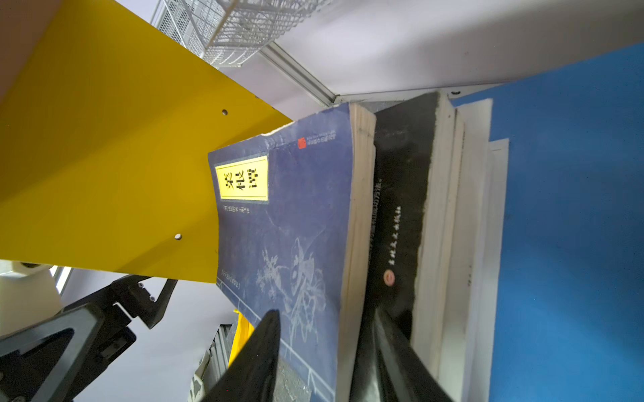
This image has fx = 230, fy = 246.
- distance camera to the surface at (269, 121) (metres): 0.279
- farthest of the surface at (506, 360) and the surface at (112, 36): surface at (112, 36)
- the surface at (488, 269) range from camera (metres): 0.133
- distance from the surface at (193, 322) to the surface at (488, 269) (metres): 0.765
